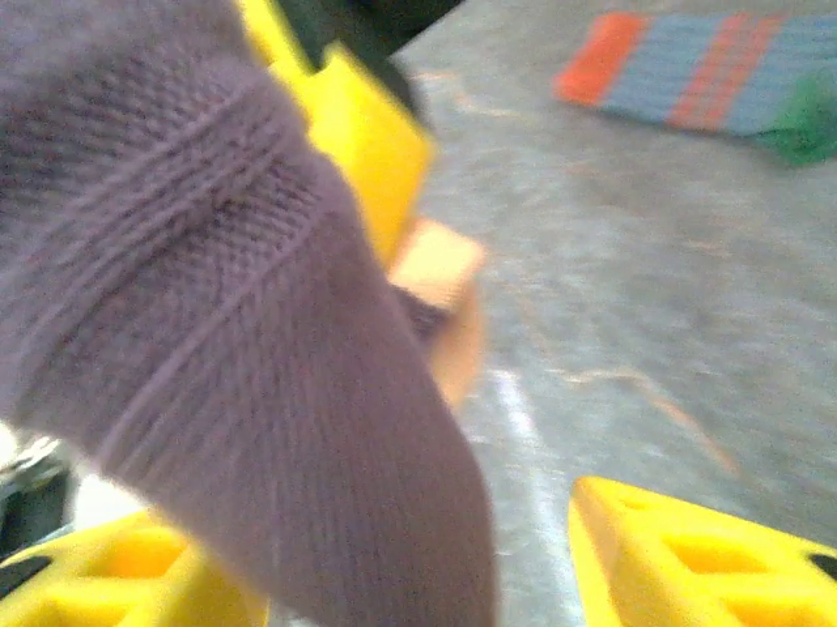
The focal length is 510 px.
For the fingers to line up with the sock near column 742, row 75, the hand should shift 8.1 inches to the right.
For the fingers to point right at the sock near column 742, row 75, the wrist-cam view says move up.
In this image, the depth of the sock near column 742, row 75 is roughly 12.9 inches.
